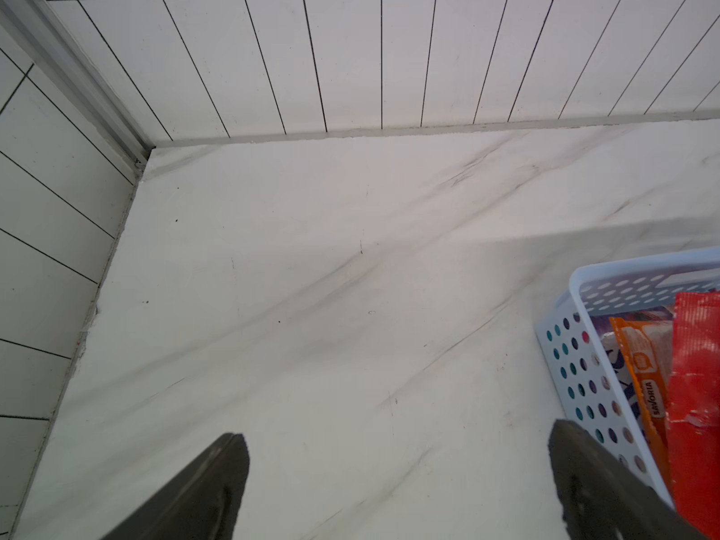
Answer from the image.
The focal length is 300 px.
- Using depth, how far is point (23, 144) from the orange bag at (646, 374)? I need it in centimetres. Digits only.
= 54.6
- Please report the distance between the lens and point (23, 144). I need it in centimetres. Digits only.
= 30.9
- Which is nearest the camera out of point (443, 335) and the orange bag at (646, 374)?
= orange bag at (646, 374)
